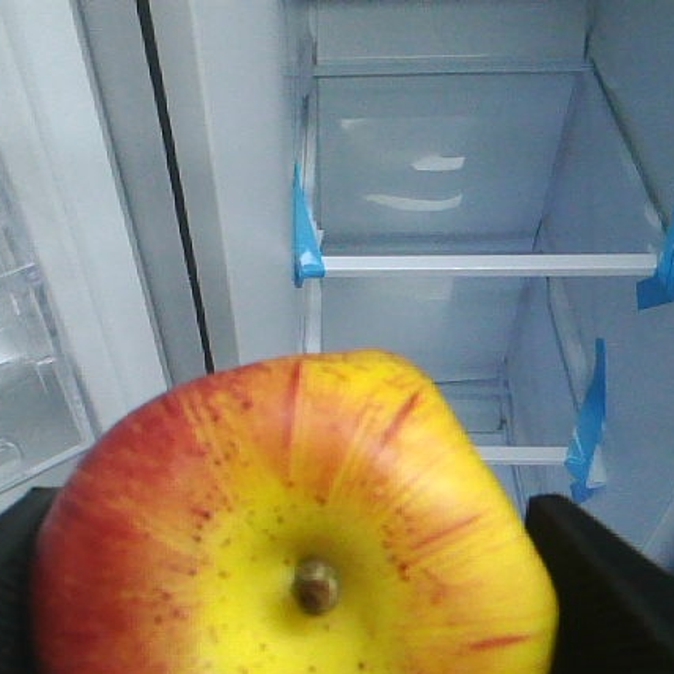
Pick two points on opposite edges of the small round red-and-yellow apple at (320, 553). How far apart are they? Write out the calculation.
Real size ≈ 6.0 cm
Edge pixels: (38, 553), (536, 553)
Size in pixels = 536 − 38 = 498 px
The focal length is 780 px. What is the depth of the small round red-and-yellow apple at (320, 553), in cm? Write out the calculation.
Distance from the camera = focal length × real size / size in pixels = 780 × 6.0 / 498 = 9.4 cm
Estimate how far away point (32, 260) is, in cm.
27.5
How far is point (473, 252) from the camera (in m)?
1.007
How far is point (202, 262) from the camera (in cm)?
38.9
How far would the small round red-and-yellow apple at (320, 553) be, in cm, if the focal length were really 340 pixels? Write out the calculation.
Distance from the camera = focal length × real size / size in pixels = 340 × 6.0 / 498 = 4.1 cm
